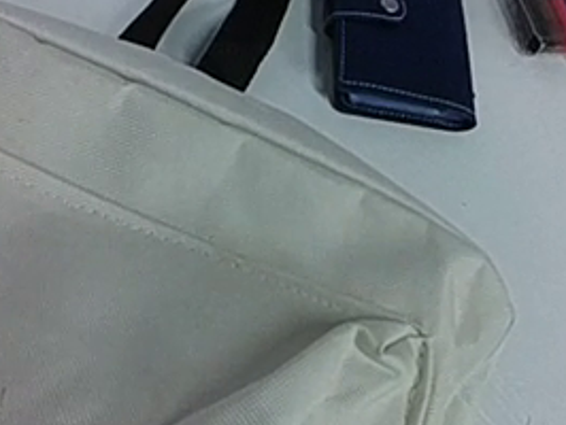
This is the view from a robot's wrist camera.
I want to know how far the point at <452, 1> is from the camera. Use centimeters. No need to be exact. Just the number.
37
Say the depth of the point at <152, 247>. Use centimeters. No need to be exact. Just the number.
20
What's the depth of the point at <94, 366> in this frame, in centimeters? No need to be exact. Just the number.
16
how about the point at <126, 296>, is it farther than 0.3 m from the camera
No.
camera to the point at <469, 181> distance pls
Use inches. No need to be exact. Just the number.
14
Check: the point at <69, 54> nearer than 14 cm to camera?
No.
